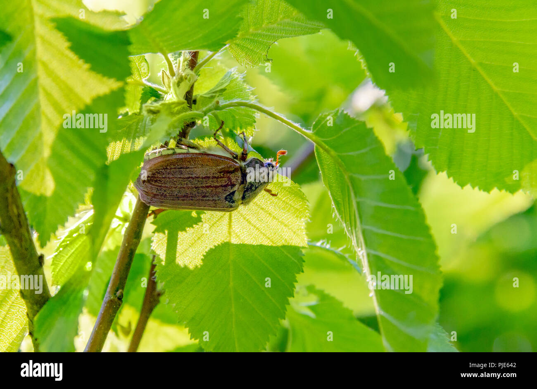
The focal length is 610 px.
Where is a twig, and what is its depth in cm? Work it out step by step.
Position in the image: (118, 278)
Endpoints: (94, 351), (144, 202)
Size in the image = √((144 - 94)² + (351 - 202)²) = 157 px
True size ≈ 3.3 cm
Depth = focal length · true size / size in the image = 610 · 3.3 / 157 = 12.8 cm
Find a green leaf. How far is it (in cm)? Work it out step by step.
Position in the image: (381, 227)
Endpoints: (336, 112), (426, 346)
Size in the image = √((426 - 336)² + (346 - 112)²) = 251 px
True size ≈ 4.7 cm
Depth = focal length · true size / size in the image = 610 · 4.7 / 251 = 11.4 cm
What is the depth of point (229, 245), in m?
0.140
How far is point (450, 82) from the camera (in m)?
0.133
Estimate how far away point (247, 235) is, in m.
0.142
